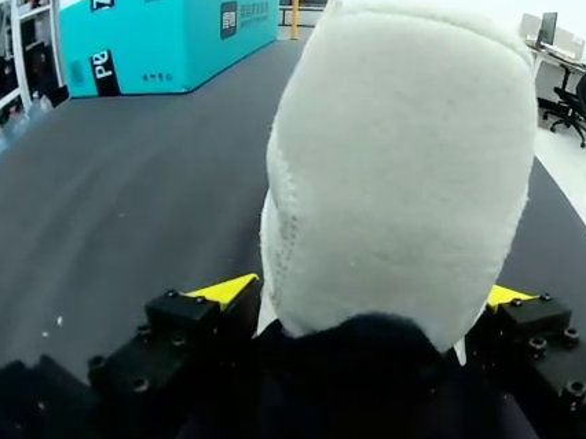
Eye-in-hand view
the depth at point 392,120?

Roughly 41 millimetres from the viewpoint.

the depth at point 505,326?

Roughly 63 millimetres from the viewpoint.

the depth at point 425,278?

Roughly 51 millimetres from the viewpoint.

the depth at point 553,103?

Roughly 2250 millimetres from the viewpoint.

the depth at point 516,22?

Roughly 1880 millimetres from the viewpoint.

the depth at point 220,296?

Roughly 96 millimetres from the viewpoint.

